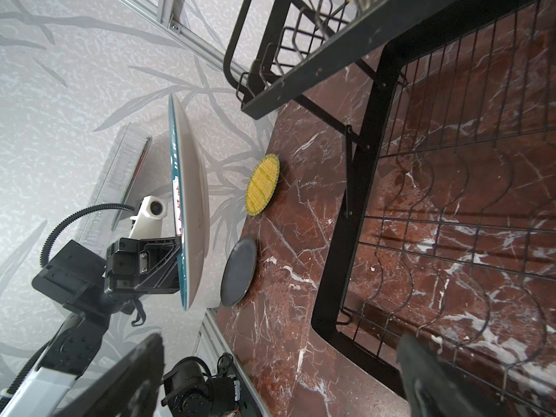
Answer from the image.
Which is closest to the camera between point [390, 192] and the black plate at [239, 270]? Tell me briefly.
=> Looks like point [390, 192].
Compute the depth of point [384, 143] in camera coordinates. (Unit: inches) Answer in a sentence.
=> I'd estimate 15.5 inches.
depth of the yellow woven plate at [263, 184]
(Unit: inches) Tell me briefly.
=> Around 27.9 inches.
Can you tell how far point [211, 65] is from the camera, in inches? Tell me briefly.
=> Estimated at 29.6 inches.
Point [471, 128] is how far from the camera, in inches? Tell me briefly.
=> Roughly 11.4 inches.
How far back from the lens is point [199, 332], in inches? Tell me briefly.
=> About 31.2 inches.
Tell me how far into the scene point [92, 333] sits, measured from the camera. (Unit: inches) Tell me briefly.
=> Maybe 13.5 inches.
How far apart, point to point, are the yellow woven plate at [263, 184] and point [211, 65], in inches? Tell me briefly.
=> Roughly 15.7 inches.
